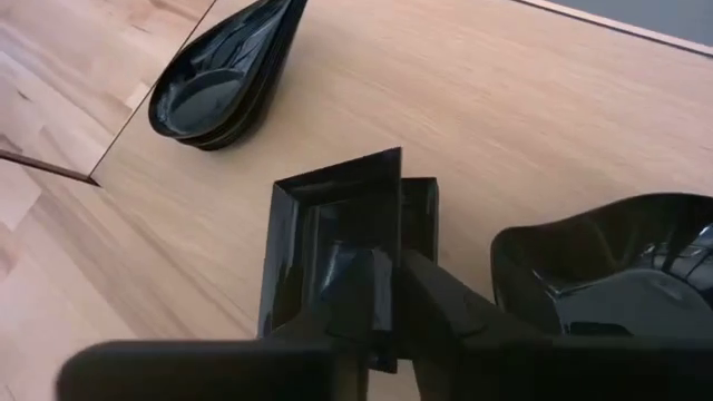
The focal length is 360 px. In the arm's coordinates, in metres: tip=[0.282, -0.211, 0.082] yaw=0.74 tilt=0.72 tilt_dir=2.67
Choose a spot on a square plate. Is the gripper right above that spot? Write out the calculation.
Square plate: at (335, 238)
Going straight down, the gripper lands at: (412, 279)
Gap right in the image ≈ -0.022 m
Gap up in the image ≈ 0.012 m
Image right, in the arm's axes = (cos(yaw), sin(yaw)) = (cos(0.74), sin(0.74)) = (0.738, 0.674)
Image up, in the arm's axes = (-sin(yaw), cos(yaw)) = (-0.674, 0.738)
Move = gap right × image right + gap up × image up = -0.022 × (0.738, 0.674) + 0.012 × (-0.674, 0.738) = (-0.024, -0.006) m
Target = tip + move = (0.282, -0.211) + (-0.024, -0.006) = (0.258, -0.217) m
Distance to move = √((-0.024)² + (-0.006)²) = 0.025 m
Lined up (within 0.02 m)? 0.025 ≥ 0.02, so no
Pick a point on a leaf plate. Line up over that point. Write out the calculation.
Leaf plate: at (602, 267)
Going straight down, the gripper lands at: (412, 279)
Gap right in the image ≈ 0.061 m
Gap up in the image ≈ -0.001 m
Image right, in the arm's axes = (cos(yaw), sin(yaw)) = (cos(0.74), sin(0.74)) = (0.738, 0.674)
Image up, in the arm's axes = (-sin(yaw), cos(yaw)) = (-0.674, 0.738)
Move = gap right × image right + gap up × image up = 0.061 × (0.738, 0.674) + (-0.001) × (-0.674, 0.738) = (0.046, 0.040) m
Target = tip + move = (0.282, -0.211) + (0.046, 0.040) = (0.328, -0.171) m
Distance to move = √(0.046² + 0.040²) = 0.061 m
Lined up to begin with (within 0.02 m)? 0.061 ≥ 0.02, so no
